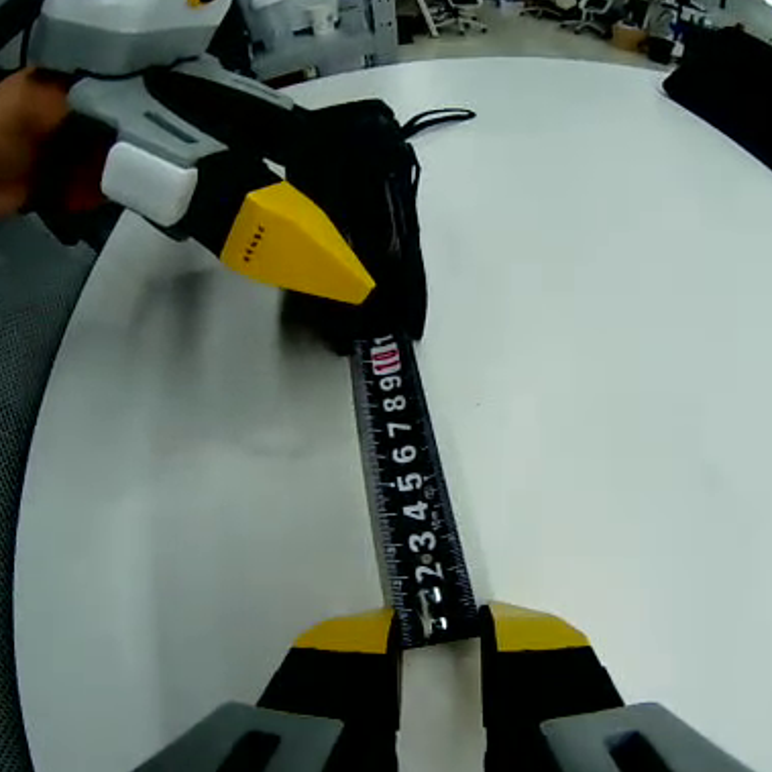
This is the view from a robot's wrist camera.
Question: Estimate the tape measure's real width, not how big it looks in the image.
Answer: 0.9 in

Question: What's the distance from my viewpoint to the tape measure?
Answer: 4.8 in

